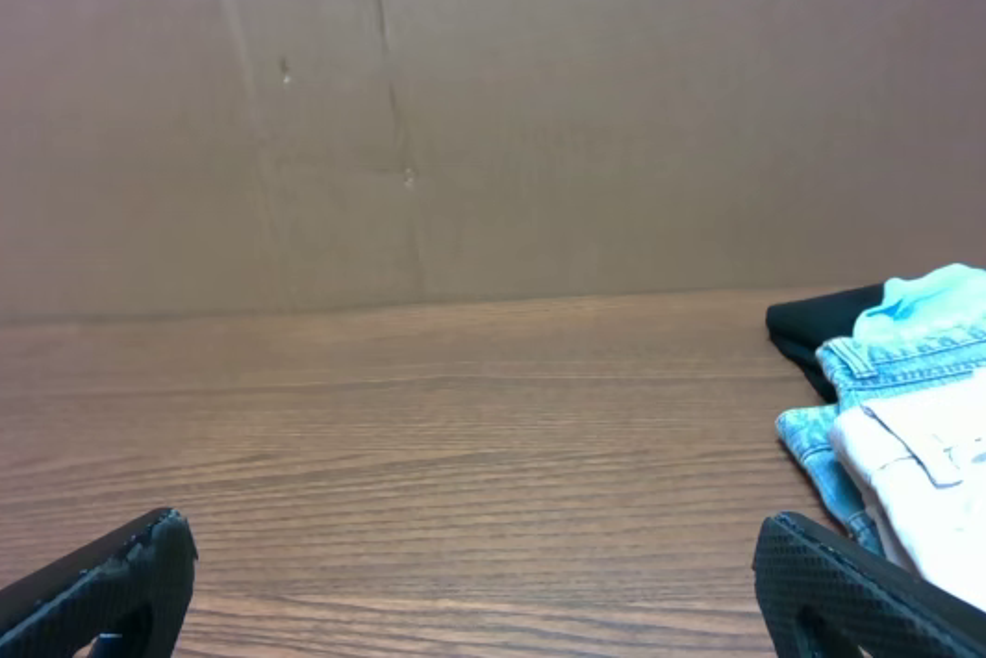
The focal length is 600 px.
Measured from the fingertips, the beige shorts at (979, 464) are 328 millimetres away.
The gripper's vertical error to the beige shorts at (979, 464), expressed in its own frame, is 118 millimetres down.
